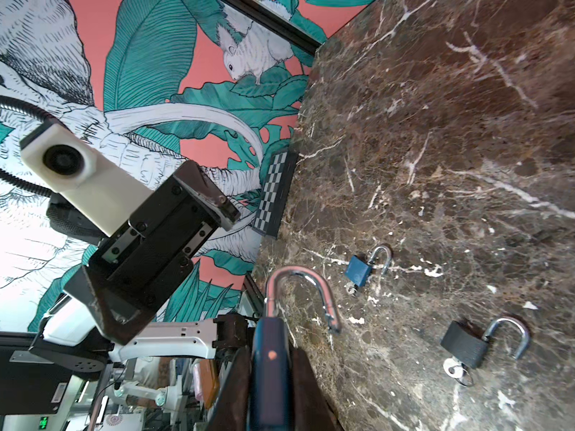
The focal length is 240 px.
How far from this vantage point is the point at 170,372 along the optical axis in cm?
125.7

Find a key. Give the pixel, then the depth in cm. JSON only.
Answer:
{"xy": [452, 367], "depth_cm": 25.7}

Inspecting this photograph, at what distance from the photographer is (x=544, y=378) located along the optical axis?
206 mm

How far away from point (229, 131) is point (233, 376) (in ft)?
2.469

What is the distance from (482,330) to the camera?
0.812 ft

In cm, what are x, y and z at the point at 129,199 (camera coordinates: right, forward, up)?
(-13.1, 18.8, 1.2)

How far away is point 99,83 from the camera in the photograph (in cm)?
59.1

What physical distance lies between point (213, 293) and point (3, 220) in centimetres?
58.1

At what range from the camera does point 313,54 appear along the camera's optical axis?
80.8cm

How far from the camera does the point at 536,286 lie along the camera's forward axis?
0.225m

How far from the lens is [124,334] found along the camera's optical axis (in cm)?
13.3

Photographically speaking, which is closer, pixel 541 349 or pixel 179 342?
pixel 541 349

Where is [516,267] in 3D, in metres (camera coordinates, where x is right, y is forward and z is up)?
(0.209, 0.239, -0.045)

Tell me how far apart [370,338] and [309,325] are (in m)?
0.152

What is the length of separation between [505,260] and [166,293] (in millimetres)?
316

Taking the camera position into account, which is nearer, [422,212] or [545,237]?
[545,237]

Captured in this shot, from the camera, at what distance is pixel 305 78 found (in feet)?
2.701

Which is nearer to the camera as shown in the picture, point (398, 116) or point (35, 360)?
point (398, 116)
